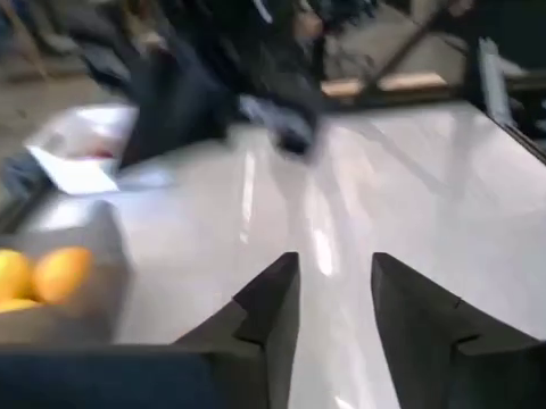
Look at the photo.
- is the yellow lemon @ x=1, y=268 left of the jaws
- Yep
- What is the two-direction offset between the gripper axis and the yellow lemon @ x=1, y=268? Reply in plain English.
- The alignment correction needed for the yellow lemon @ x=1, y=268 in the gripper frame is 0.302 m to the left and 0.118 m down.
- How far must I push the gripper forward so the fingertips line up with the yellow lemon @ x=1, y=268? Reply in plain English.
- The remaining forward travel before the fingers are even with the yellow lemon @ x=1, y=268 is 0.209 m.
